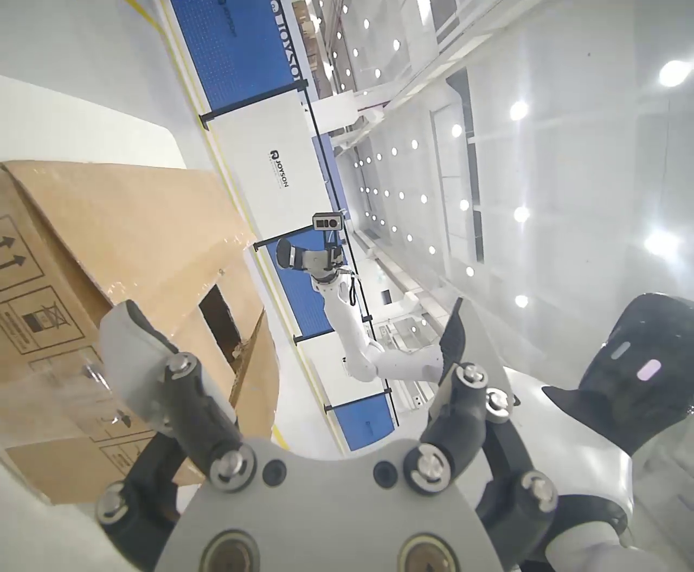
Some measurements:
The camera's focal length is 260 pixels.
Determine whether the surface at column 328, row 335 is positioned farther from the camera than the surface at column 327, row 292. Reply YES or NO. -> YES
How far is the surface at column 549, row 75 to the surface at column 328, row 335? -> The straight-line distance between the surface at column 549, row 75 and the surface at column 328, row 335 is 4.66 meters.
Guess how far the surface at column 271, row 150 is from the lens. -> From the lens, the surface at column 271, row 150 is about 2.75 meters away.
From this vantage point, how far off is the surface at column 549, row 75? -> The surface at column 549, row 75 lies at roughly 3.16 meters from the camera.
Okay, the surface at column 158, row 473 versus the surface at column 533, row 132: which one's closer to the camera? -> Comparing how far the surface at column 158, row 473 and the surface at column 533, row 132 are from the camera, the nearer is the surface at column 158, row 473.
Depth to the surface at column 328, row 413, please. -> From where the picture was taken, the surface at column 328, row 413 is about 3.90 meters away.
